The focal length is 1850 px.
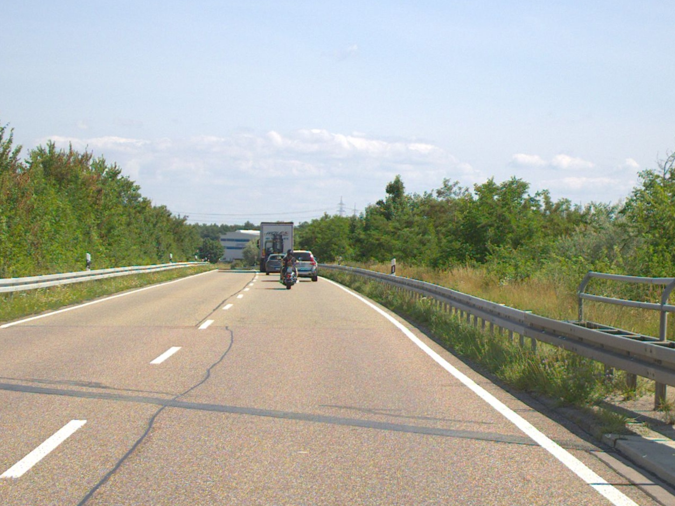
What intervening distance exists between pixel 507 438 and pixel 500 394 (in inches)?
183

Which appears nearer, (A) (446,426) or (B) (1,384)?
(A) (446,426)

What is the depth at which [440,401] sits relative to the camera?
19.0 m

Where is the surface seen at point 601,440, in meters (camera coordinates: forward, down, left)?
(15.23, 1.53, -2.18)

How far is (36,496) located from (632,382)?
7602 mm

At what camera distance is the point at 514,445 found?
14594 millimetres

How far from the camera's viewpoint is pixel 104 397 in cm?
1907

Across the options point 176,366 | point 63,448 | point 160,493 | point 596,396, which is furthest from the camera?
point 176,366

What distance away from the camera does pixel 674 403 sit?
1666 centimetres

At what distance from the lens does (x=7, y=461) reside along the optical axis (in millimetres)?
13274

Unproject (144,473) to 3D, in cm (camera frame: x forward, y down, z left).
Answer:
(1252, 149, 131)

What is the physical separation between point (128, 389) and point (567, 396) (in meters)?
4.85

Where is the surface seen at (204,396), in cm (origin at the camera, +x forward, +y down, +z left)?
(1940, 150, 140)

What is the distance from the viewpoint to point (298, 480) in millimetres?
12185

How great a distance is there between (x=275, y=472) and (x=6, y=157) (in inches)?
1974

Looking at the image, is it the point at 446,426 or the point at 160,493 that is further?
the point at 446,426

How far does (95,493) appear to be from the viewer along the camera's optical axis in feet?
37.7

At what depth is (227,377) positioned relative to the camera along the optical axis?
72.3 ft

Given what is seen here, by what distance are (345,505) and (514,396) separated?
8967 millimetres

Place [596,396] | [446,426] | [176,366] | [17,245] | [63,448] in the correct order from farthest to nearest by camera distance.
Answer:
[17,245]
[176,366]
[596,396]
[446,426]
[63,448]

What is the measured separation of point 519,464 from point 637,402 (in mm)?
4720

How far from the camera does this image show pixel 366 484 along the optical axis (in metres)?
12.0

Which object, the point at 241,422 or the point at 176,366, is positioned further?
the point at 176,366
